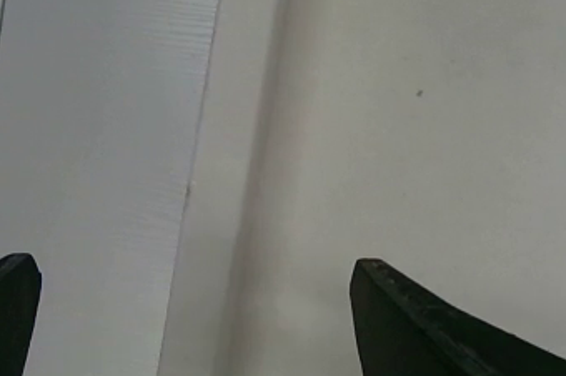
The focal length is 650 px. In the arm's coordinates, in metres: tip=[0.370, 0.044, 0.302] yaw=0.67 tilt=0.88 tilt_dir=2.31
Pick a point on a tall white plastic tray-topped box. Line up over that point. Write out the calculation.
Tall white plastic tray-topped box: pixel (483, 69)
Spot straight below the gripper: (199, 263)
Offset right in the picture: about 0.078 m
Offset up in the picture: about 0.053 m
Picture right, in the arm's axes = (cos(yaw), sin(yaw)) = (cos(0.67), sin(0.67)) = (0.784, 0.621)
Picture up, in the arm's axes = (-sin(yaw), cos(yaw)) = (-0.621, 0.784)
Move = offset right * picture right + offset up * picture up = 0.078 * (0.784, 0.621) + 0.053 * (-0.621, 0.784) = (0.028, 0.090) m
Target = tip + move = (0.370, 0.044) + (0.028, 0.090) = (0.398, 0.134) m
Length of the move = sqrt(0.028^2 + 0.090^2) = 0.094 m
Lined up already (within 0.02 m)? 0.094 >= 0.02, so no
